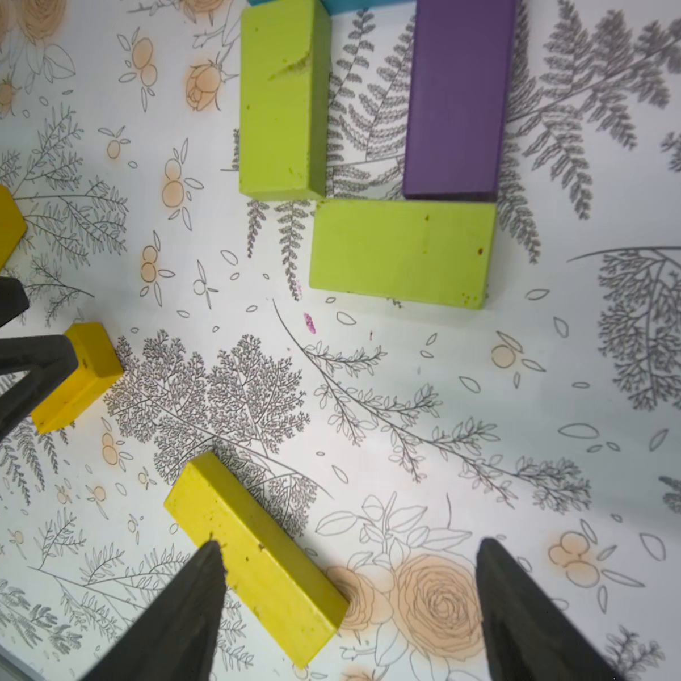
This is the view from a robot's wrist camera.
> how much do we shift the wrist sideways to center the fingers on the long yellow block at (x=260, y=554)
Round it.
Left 4 cm.
> What depth would a depth sensor at the camera report for the long yellow block at (x=260, y=554)? Round it.
16 cm.
